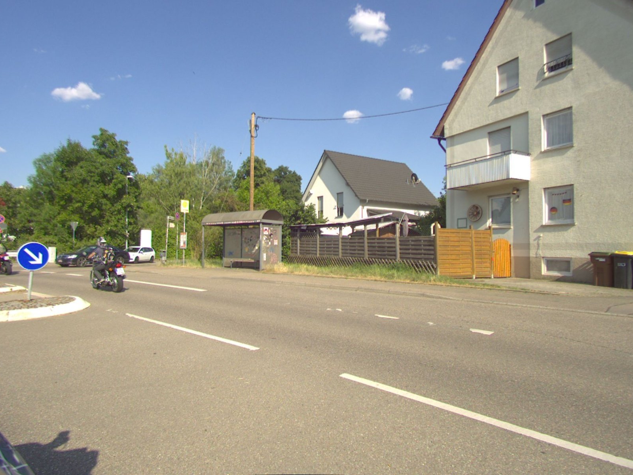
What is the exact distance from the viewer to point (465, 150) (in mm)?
18357

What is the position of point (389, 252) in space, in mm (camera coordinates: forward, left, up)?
(16334, -2961, -602)

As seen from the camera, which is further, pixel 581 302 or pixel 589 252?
pixel 589 252

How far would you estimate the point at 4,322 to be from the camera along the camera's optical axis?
24.1 feet

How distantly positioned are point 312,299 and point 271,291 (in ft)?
7.25

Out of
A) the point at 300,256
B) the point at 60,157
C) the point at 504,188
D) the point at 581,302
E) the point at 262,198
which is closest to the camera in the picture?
the point at 581,302

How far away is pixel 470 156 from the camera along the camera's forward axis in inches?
711

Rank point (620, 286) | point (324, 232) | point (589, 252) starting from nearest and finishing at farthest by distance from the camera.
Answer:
point (620, 286)
point (589, 252)
point (324, 232)

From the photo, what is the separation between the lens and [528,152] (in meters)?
15.7

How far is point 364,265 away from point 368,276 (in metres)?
2.80

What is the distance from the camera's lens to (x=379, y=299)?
33.9 feet

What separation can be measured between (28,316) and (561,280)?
52.4 feet

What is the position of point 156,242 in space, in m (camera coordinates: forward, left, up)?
(44.47, 18.30, -0.58)

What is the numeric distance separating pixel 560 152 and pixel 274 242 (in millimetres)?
11617

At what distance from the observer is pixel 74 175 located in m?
34.5

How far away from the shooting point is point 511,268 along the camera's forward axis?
16.2 meters

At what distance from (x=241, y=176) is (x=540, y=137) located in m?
67.4

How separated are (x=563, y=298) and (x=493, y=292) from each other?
1641mm

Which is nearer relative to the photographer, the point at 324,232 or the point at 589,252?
the point at 589,252

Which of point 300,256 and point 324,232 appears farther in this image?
point 324,232

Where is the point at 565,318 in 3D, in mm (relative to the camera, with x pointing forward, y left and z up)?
(7983, -4880, -1540)

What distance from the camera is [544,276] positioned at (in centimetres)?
1496

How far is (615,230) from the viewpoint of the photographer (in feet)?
42.6
